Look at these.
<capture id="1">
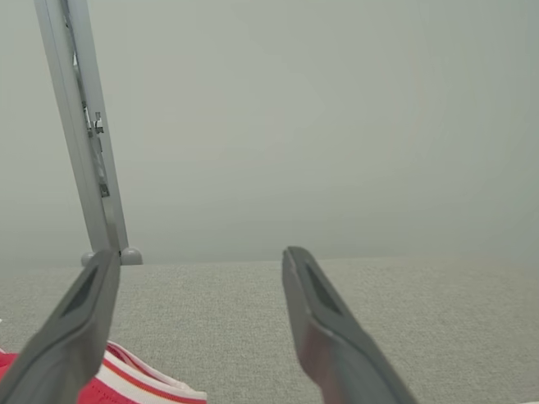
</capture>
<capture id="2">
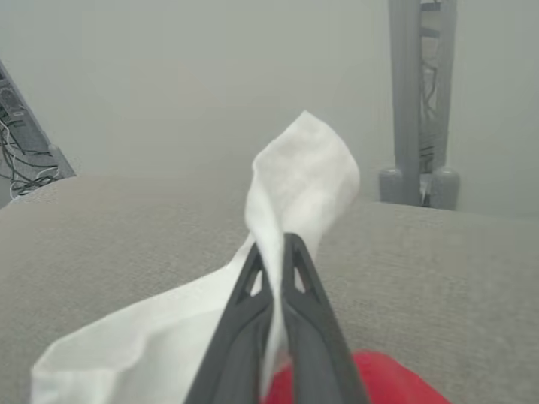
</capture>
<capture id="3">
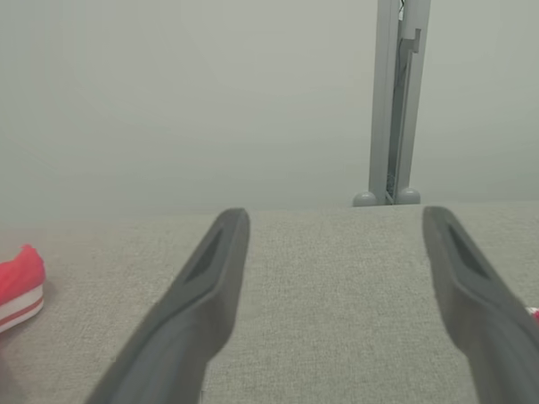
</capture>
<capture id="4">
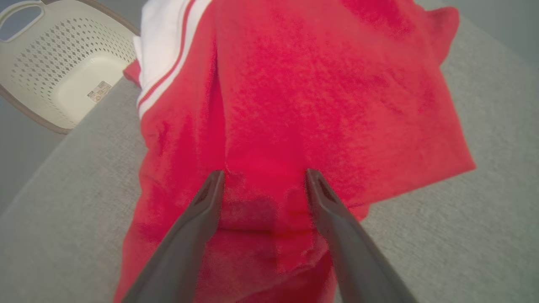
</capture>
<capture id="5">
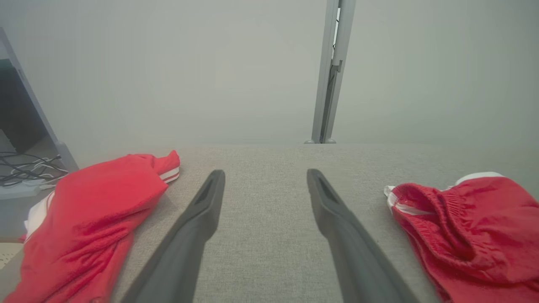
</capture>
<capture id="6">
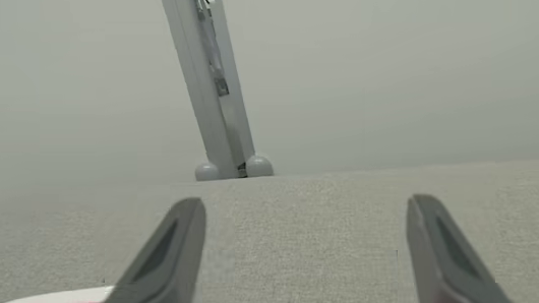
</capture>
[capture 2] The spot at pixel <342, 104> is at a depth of 559 millimeters.
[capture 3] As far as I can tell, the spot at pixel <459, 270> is 79 millimeters from the camera.
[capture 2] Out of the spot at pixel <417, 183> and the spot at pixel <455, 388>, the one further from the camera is the spot at pixel <417, 183>.
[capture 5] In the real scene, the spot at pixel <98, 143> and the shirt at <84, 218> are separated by 730 millimeters, point to point.
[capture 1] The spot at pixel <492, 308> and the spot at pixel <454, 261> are 98 millimeters apart.
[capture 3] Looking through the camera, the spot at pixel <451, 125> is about 667 millimeters away.
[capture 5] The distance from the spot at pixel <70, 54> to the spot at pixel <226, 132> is 524 millimeters.
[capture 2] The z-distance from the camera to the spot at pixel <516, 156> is 486 millimeters.
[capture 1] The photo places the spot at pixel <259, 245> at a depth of 760 millimeters.
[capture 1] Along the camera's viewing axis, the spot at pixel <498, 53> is 661 millimeters out.
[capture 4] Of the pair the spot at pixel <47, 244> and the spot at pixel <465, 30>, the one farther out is the spot at pixel <465, 30>.
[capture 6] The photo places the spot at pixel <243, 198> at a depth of 407 millimeters.
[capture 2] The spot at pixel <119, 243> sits 340 millimeters from the camera.
